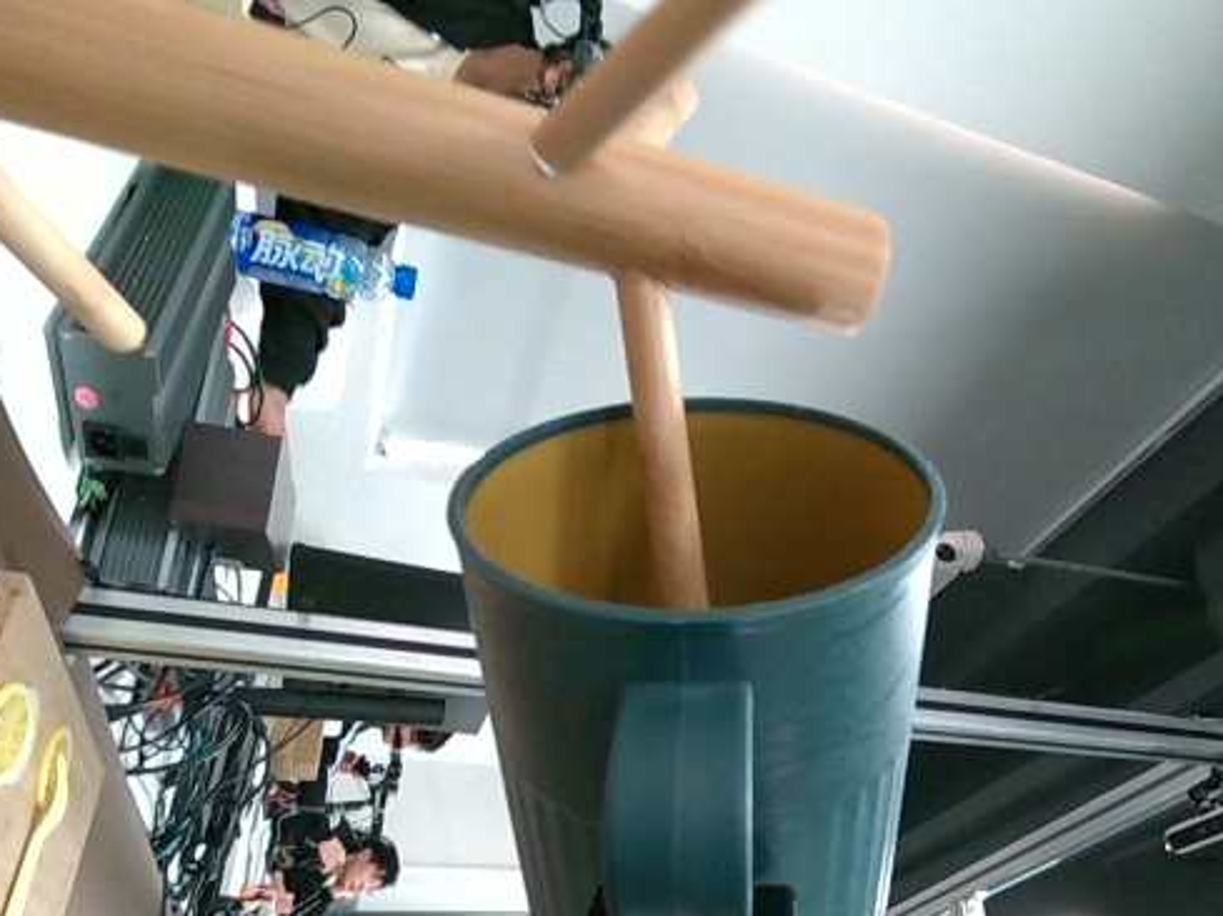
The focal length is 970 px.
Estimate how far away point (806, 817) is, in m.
0.14
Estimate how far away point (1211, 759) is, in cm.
115.4
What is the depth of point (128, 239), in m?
0.69
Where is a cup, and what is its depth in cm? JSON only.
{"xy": [709, 754], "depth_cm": 12.0}
